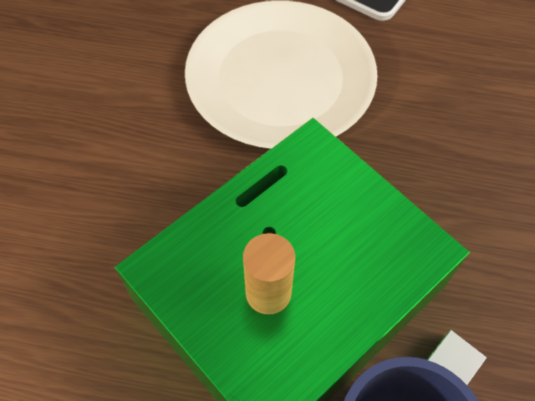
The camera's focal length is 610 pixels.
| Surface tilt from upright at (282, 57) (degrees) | 90 |
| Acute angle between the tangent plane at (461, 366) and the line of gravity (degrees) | 90 |
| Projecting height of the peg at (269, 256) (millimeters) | 48 |
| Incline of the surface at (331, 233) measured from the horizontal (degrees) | 0 |
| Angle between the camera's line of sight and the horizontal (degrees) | 61 |
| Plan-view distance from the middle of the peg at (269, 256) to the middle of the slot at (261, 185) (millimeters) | 67 |
